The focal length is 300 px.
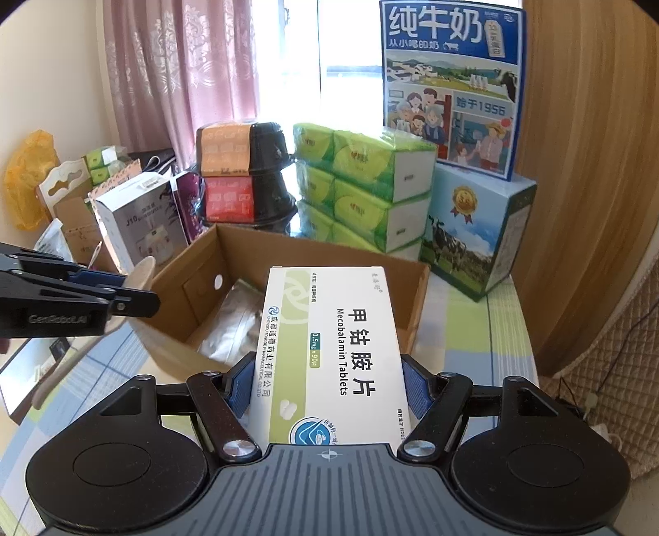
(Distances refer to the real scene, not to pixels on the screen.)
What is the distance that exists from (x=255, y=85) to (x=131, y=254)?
107.0 cm

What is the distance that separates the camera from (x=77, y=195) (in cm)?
98.9

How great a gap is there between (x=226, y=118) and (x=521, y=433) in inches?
63.38

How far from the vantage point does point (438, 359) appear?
0.408 meters

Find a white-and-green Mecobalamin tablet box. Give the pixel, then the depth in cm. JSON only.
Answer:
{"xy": [329, 350], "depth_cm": 13.0}

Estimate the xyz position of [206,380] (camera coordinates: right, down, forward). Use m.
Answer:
(-0.039, 0.031, 0.090)

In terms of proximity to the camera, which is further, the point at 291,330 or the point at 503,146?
the point at 503,146

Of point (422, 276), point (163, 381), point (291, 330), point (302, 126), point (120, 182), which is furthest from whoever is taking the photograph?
point (120, 182)

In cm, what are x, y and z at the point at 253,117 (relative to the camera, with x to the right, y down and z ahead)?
(-35.1, -77.8, 125.0)

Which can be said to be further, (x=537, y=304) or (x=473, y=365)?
(x=537, y=304)

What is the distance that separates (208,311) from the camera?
0.483 meters

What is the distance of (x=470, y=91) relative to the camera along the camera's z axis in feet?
1.134

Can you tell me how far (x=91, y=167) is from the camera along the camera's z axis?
105.2cm

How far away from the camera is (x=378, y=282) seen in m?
0.160

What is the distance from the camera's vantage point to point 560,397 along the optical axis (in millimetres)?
619

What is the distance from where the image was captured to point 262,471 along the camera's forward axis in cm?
5.0

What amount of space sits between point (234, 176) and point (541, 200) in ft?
1.964

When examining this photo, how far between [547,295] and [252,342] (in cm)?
70.4
